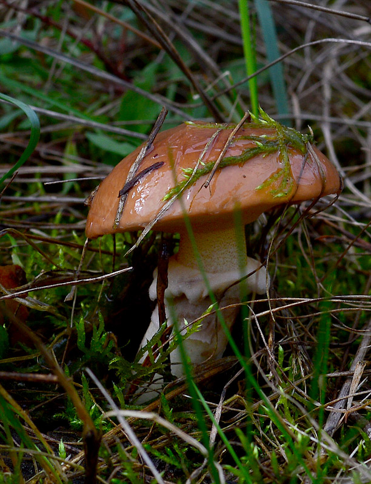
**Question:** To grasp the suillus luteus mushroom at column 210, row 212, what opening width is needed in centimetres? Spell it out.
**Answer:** Eight centimetres

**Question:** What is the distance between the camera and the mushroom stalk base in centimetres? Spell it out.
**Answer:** Twenty-one centimetres

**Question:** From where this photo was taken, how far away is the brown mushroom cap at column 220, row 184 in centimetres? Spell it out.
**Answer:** Eighteen centimetres

